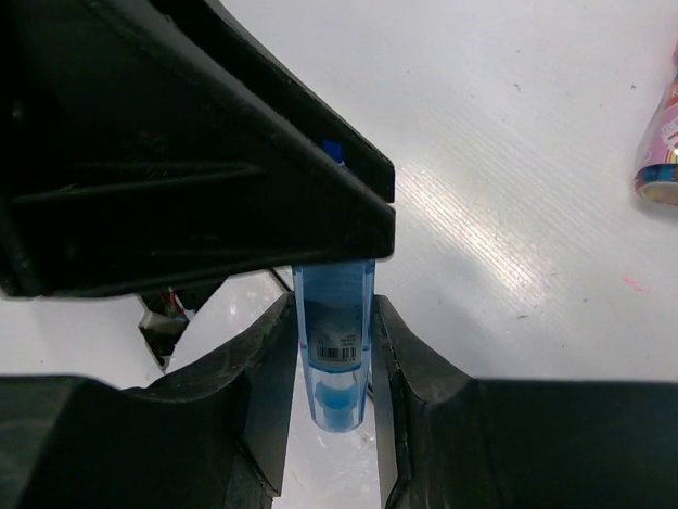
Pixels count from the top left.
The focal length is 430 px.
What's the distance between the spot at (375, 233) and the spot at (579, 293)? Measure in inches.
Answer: About 9.1 in
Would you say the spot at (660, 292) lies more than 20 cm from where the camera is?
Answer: Yep
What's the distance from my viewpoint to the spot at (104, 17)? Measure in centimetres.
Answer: About 7.9 cm
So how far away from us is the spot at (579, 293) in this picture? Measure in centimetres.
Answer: About 27.7 cm
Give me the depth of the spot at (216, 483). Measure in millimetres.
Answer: About 64 mm
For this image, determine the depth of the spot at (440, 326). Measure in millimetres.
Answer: About 311 mm
